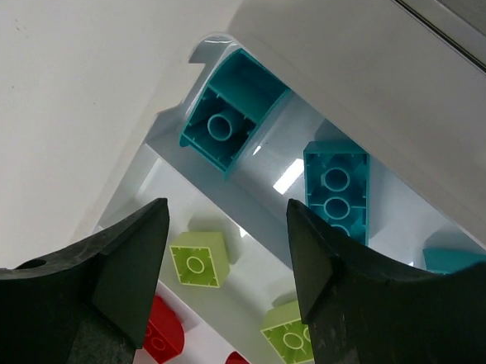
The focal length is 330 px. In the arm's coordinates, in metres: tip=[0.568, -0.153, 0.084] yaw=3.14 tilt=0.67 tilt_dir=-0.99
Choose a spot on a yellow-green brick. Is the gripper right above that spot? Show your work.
Yellow-green brick: pixel (200, 256)
Going straight down, the gripper lands at: (266, 168)
Offset right in the image ≈ -0.038 m
Offset up in the image ≈ -0.062 m
Image right, in the arm's axes = (cos(yaw), sin(yaw)) = (cos(3.14), sin(3.14)) = (-1.000, 0.002)
Image up, in the arm's axes = (-sin(yaw), cos(yaw)) = (-0.002, -1.000)
Move = offset right * image right + offset up * image up = -0.038 * (-1.000, 0.002) + (-0.062) * (-0.002, -1.000) = (0.038, 0.062) m
Goal = tip + move = (0.568, -0.153) + (0.038, 0.062) = (0.606, -0.091) m
Length of the move = sqrt(0.038^2 + 0.062^2) = 0.073 m
Lined up (within 0.02 m)? 0.073 >= 0.02, so no
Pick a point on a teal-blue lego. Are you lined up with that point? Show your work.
Teal-blue lego: pixel (335, 165)
Going straight down, the gripper lands at: (266, 168)
Offset right in the image ≈ 0.043 m
Offset up in the image ≈ 0.012 m
Image right, in the arm's axes = (cos(yaw), sin(yaw)) = (cos(3.14), sin(3.14)) = (-1.000, 0.002)
Image up, in the arm's axes = (-sin(yaw), cos(yaw)) = (-0.002, -1.000)
Move = offset right * image right + offset up * image up = 0.043 * (-1.000, 0.002) + 0.012 * (-0.002, -1.000) = (-0.043, -0.012) m
Goal = tip + move = (0.568, -0.153) + (-0.043, -0.012) = (0.525, -0.165) m
Length of the move = sqrt((-0.043)^2 + (-0.012)^2) = 0.045 m
Lined up (within 0.02 m)? 0.045 >= 0.02, so no
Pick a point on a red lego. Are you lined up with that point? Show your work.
Red lego: pixel (164, 334)
Going straight down, the gripper lands at: (266, 168)
Offset right in the image ≈ -0.073 m
Offset up in the image ≈ -0.142 m
Image right, in the arm's axes = (cos(yaw), sin(yaw)) = (cos(3.14), sin(3.14)) = (-1.000, 0.002)
Image up, in the arm's axes = (-sin(yaw), cos(yaw)) = (-0.002, -1.000)
Move = offset right * image right + offset up * image up = -0.073 * (-1.000, 0.002) + (-0.142) * (-0.002, -1.000) = (0.073, 0.142) m
Goal = tip + move = (0.568, -0.153) + (0.073, 0.142) = (0.641, -0.011) m
Length of the move = sqrt(0.073^2 + 0.142^2) = 0.160 m
Lined up (within 0.02 m)? 0.160 >= 0.02, so no
